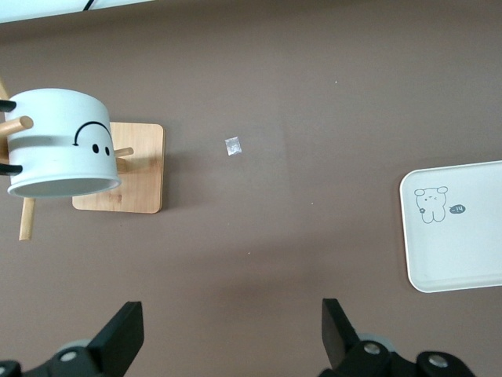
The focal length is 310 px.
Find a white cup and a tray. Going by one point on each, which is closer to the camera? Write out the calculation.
White cup: pixel (65, 156), depth ≈ 26.5 cm
Tray: pixel (452, 203), depth ≈ 53.8 cm
Compare the depths: 26.5 < 53.8
Closer to the camera: white cup
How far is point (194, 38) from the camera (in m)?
0.543
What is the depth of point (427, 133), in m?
0.538
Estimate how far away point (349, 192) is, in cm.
54.3
